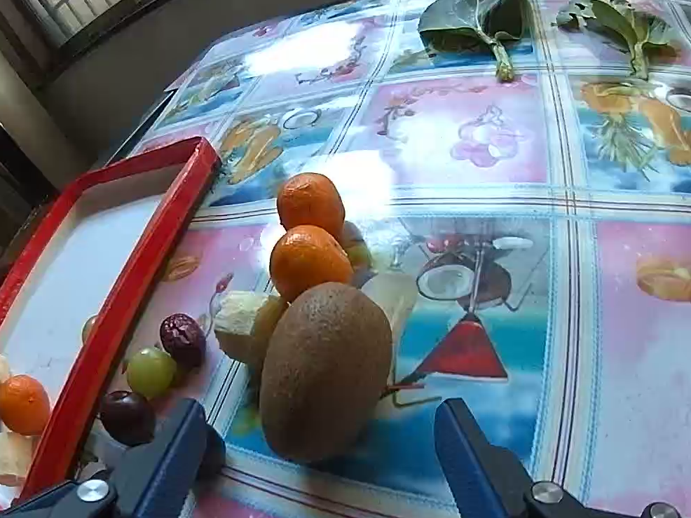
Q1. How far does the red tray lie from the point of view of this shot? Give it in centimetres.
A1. 32.9 centimetres, roughly.

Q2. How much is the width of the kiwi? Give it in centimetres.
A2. 3.9 centimetres or so.

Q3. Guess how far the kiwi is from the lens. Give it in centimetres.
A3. Looks like 12.8 centimetres.

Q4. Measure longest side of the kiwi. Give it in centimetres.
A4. Probably 5.9 centimetres.

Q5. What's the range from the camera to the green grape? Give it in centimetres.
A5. Approximately 19.1 centimetres.

